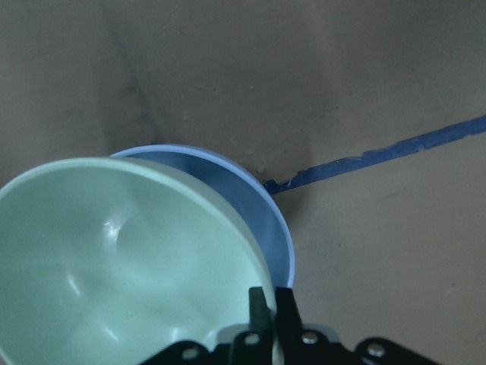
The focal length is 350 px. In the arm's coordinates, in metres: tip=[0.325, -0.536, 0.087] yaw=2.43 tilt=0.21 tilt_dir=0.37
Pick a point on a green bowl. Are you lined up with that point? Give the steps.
Green bowl: at (127, 260)
Where the gripper would land: (274, 244)
Gap right in the image ~ -0.083 m
Gap up in the image ~ 0.004 m
Image right, in the arm's axes = (cos(yaw), sin(yaw)) = (cos(2.43), sin(2.43)) = (-0.757, 0.653)
Image up, in the arm's axes = (-sin(yaw), cos(yaw)) = (-0.653, -0.757)
Move = gap right * image right + gap up * image up = -0.083 * (-0.757, 0.653) + 0.004 * (-0.653, -0.757) = (0.060, -0.057) m
New position = tip + move = (0.325, -0.536) + (0.060, -0.057) = (0.385, -0.593) m
Distance to move = sqrt(0.060**2 + (-0.057)**2) = 0.083 m
Lined up (within 0.02 m)? 0.083 >= 0.02, so no
